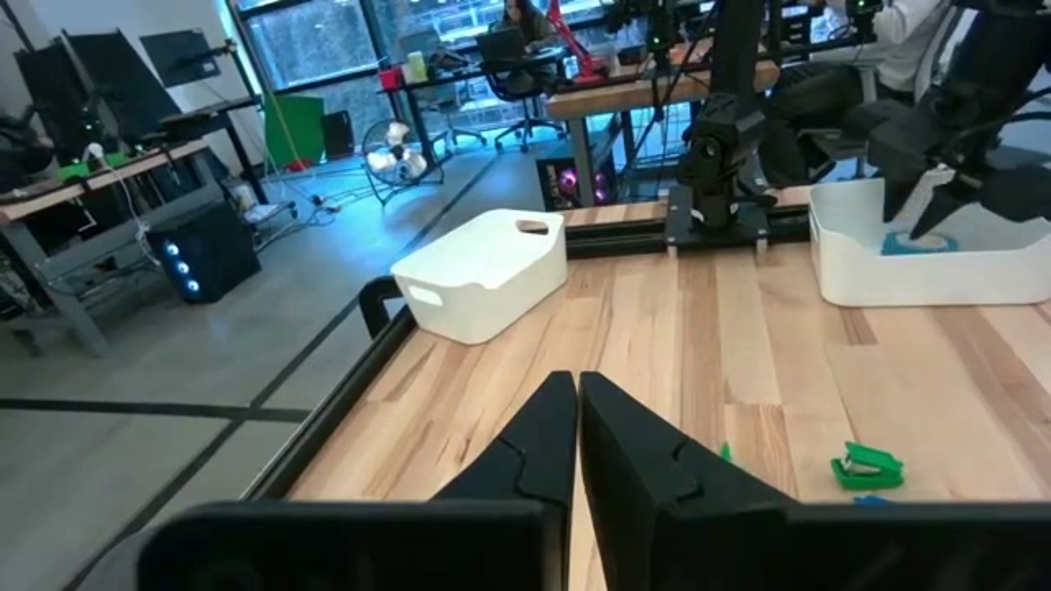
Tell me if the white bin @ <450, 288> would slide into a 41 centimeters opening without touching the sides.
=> yes
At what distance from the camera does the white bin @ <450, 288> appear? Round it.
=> about 56 centimeters
